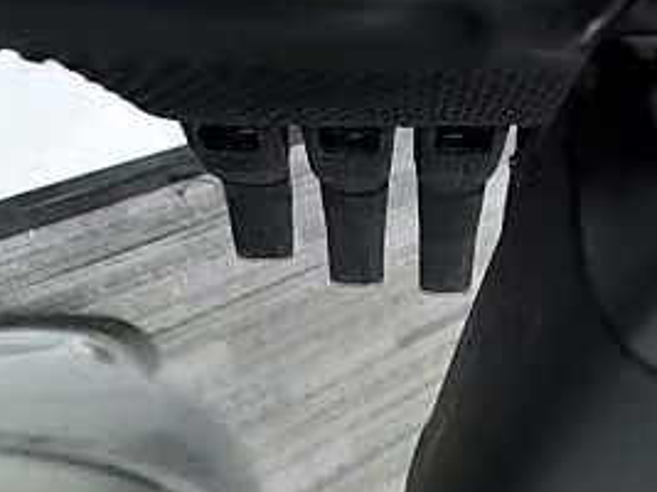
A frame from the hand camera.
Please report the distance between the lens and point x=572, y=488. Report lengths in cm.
Roughly 6.0 centimetres.

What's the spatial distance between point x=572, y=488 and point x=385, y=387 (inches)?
It's about 23.1 inches.

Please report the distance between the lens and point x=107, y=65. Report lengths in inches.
Roughly 2.8 inches.

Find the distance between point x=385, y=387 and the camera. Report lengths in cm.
Somewhere near 63.7 centimetres.

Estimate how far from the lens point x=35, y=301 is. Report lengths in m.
0.550 metres from the camera.

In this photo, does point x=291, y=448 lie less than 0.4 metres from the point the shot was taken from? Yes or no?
no

